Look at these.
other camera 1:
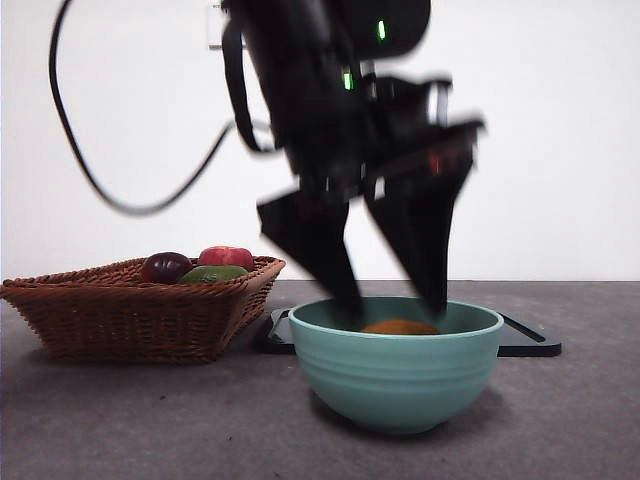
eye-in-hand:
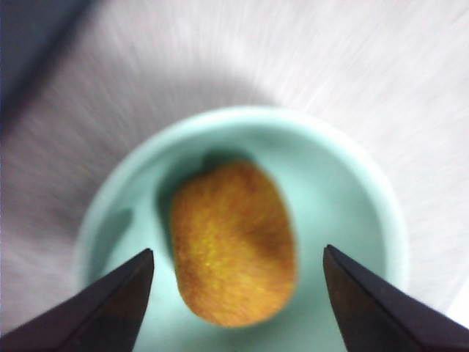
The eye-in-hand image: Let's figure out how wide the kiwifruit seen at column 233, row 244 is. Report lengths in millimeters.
The kiwifruit seen at column 233, row 244 has a width of 52 millimetres.
